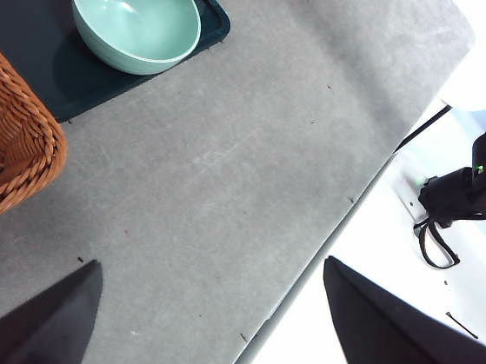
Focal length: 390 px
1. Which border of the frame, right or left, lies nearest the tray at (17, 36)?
Left.
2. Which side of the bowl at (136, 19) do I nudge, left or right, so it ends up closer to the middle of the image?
Left.
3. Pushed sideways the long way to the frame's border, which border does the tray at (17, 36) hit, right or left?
Right.
